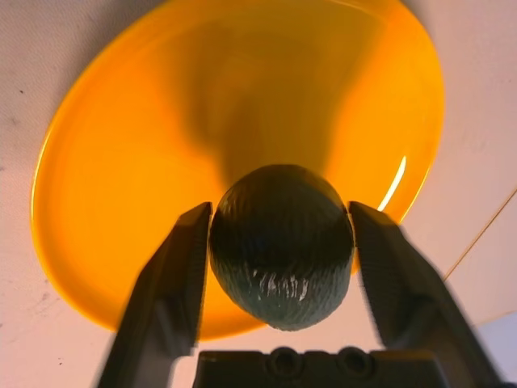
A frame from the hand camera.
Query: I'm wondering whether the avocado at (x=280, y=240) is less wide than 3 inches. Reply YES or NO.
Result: YES
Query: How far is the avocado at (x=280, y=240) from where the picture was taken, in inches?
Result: Its depth is about 4.1 inches.
